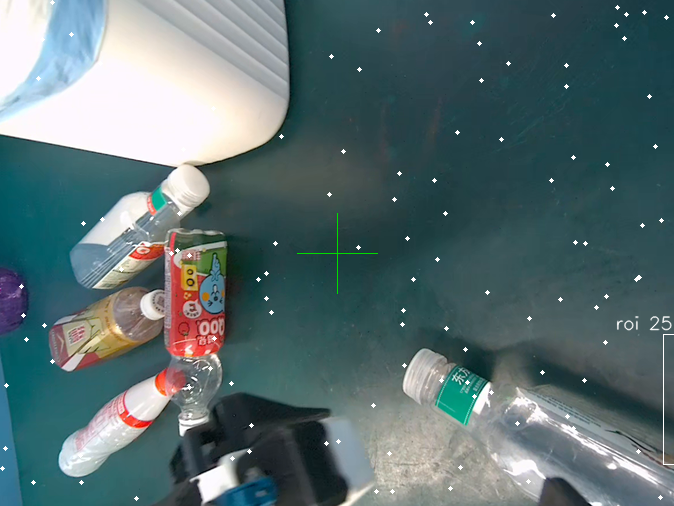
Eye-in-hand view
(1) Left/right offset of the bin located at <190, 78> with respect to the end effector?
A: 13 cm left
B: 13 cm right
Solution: A
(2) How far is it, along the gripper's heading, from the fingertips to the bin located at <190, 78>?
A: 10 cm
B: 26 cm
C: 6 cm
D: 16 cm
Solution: B
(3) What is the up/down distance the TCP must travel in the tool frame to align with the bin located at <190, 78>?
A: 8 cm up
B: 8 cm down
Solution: A
